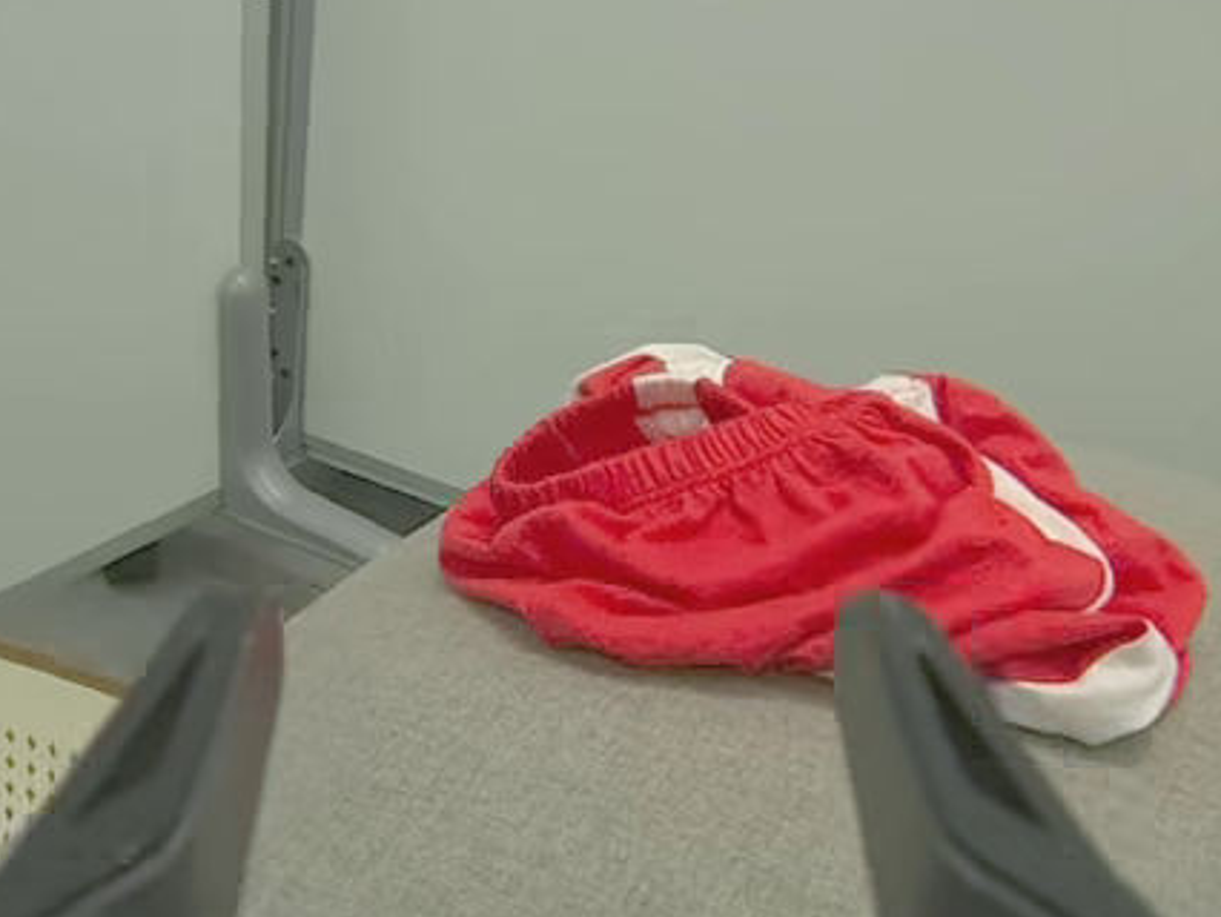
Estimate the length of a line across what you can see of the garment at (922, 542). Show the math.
True size ≈ 21.1 cm
Edges: (497, 469), (1206, 592)
Size in pixels = √((1206 - 497)² + (592 - 469)²) = 720 px
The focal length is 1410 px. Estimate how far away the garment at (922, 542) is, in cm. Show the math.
Distance from the camera = focal length × true size / size in pixels = 1410 × 21.1 / 720 = 41.3 cm
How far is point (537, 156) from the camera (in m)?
0.97
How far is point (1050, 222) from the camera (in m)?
0.83
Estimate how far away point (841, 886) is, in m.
0.31
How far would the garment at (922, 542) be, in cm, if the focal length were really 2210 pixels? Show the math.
Distance from the camera = focal length × true size / size in pixels = 2210 × 21.1 / 720 = 64.8 cm
